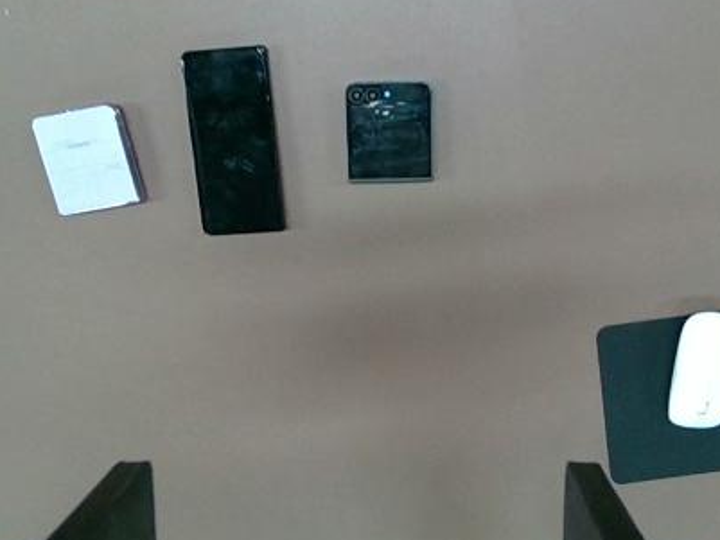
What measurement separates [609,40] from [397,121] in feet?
0.608

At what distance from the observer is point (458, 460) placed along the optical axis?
672 mm

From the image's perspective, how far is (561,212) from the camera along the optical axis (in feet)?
1.937

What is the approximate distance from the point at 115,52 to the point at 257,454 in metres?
0.388

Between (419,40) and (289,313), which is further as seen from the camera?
(289,313)

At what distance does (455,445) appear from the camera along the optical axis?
2.190 ft

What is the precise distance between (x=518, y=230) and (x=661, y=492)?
0.298 meters

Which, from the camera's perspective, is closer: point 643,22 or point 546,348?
point 643,22

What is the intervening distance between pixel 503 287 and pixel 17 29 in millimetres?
469

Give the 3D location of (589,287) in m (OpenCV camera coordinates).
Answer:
(0.204, 0.016, 0.609)

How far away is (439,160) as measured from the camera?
586 millimetres

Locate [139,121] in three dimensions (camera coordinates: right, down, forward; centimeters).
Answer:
(-18.8, -12.8, 59.9)

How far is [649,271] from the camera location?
1.968 feet

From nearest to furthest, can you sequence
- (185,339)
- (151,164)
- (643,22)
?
1. (643,22)
2. (151,164)
3. (185,339)

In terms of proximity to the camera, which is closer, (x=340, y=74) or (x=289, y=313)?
(x=340, y=74)

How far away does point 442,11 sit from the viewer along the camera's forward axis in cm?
54.7

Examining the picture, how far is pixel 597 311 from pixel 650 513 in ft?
0.717

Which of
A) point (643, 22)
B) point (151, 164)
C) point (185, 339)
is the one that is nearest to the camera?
point (643, 22)

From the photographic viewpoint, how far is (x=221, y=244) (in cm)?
62.6

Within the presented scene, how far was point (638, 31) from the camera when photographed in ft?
1.764

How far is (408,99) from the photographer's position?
22.28 inches

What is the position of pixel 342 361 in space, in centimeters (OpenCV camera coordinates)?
(-1.6, 8.3, 65.0)

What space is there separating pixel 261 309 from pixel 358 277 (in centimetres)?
9.4
